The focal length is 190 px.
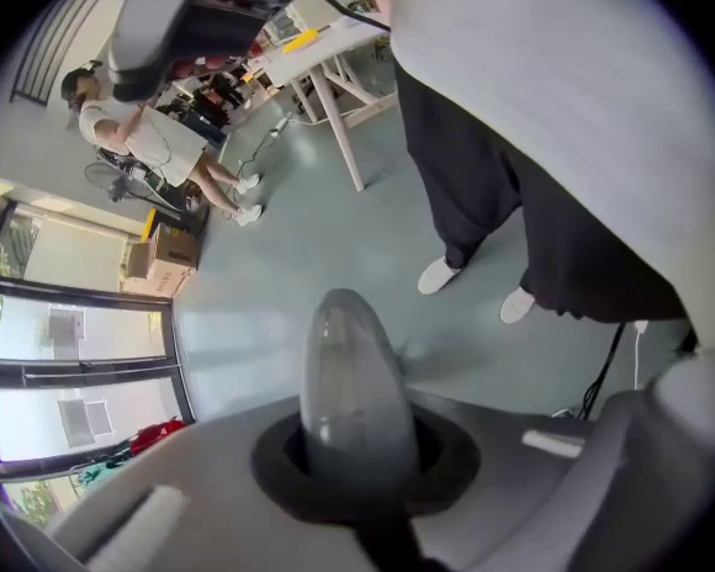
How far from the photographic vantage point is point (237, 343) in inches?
48.14

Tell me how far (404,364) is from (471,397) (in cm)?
35.5

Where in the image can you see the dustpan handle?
(347,358)

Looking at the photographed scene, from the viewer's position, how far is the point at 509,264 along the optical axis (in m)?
0.733

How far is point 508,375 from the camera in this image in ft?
2.151

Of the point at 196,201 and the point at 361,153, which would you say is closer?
the point at 361,153

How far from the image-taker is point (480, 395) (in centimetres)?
68.3

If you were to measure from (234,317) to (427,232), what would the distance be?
1443 millimetres

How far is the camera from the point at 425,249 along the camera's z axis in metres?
0.873

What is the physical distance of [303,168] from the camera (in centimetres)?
124.4

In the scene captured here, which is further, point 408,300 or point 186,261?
point 186,261

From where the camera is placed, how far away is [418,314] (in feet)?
2.759

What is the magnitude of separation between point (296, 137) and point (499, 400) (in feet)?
7.548

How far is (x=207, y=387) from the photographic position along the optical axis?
1324 mm

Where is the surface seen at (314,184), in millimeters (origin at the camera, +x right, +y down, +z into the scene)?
(-287, -703, 1177)

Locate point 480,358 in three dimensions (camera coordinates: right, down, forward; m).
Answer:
(0.555, 0.319, 0.716)

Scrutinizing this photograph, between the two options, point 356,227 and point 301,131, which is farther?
point 301,131

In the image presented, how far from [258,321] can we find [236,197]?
125.3 centimetres
